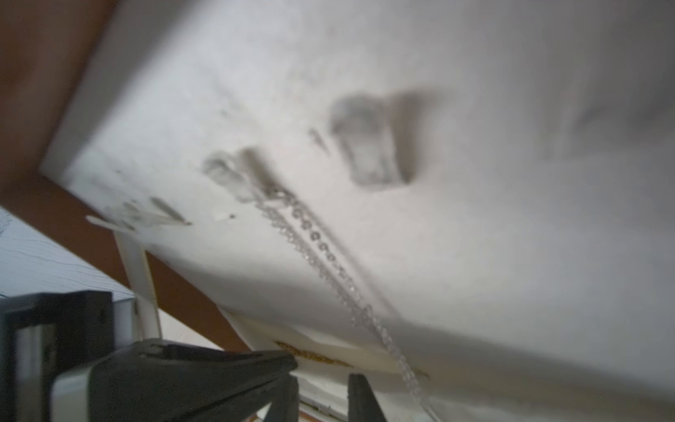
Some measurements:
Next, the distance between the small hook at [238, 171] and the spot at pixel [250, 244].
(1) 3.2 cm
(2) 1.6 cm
(1)
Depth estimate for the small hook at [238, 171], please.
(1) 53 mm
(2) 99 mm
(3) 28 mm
(1)
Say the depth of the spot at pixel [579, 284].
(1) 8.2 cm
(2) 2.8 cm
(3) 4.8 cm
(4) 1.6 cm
(3)
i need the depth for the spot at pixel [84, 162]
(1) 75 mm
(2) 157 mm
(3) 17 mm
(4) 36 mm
(1)
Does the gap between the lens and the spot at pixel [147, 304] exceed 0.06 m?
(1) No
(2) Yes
(2)
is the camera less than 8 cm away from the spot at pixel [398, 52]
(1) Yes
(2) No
(1)
